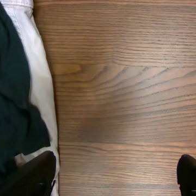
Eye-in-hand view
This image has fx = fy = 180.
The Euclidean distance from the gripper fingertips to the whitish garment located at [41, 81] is 0.194 m.
